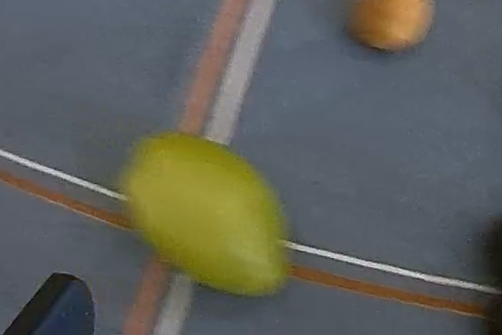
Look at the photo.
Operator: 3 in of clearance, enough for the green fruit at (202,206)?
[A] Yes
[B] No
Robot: [A] Yes
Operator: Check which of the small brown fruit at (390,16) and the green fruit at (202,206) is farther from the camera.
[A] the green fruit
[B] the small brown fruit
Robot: [B] the small brown fruit
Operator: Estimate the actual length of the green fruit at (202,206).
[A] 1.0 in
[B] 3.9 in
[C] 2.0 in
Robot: [C] 2.0 in
